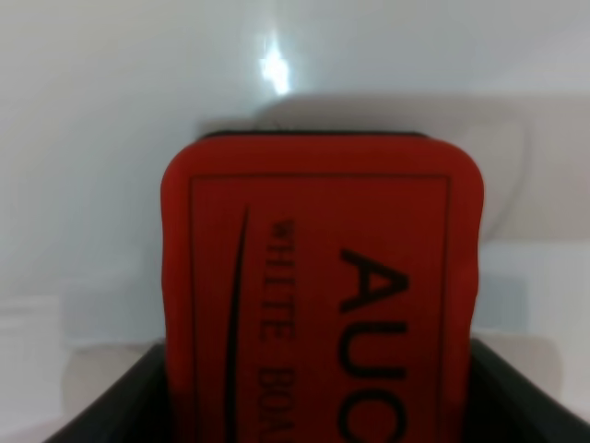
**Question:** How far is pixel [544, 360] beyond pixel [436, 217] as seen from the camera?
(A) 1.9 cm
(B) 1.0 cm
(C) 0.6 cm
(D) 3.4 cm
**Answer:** (D)

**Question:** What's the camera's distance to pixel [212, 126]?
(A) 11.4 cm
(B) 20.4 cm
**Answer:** (A)

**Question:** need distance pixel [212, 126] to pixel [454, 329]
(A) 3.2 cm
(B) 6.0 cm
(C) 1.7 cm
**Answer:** (B)

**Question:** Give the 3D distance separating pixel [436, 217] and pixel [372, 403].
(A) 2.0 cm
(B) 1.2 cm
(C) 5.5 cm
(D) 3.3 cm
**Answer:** (D)

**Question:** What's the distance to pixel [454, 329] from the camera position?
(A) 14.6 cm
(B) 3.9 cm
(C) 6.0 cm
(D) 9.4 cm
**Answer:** (D)

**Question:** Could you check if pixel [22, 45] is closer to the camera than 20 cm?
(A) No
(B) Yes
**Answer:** (B)

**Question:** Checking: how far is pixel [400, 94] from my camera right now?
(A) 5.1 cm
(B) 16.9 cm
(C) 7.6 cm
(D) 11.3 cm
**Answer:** (D)

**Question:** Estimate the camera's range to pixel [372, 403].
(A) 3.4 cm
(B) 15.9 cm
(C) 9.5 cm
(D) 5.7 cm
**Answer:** (C)

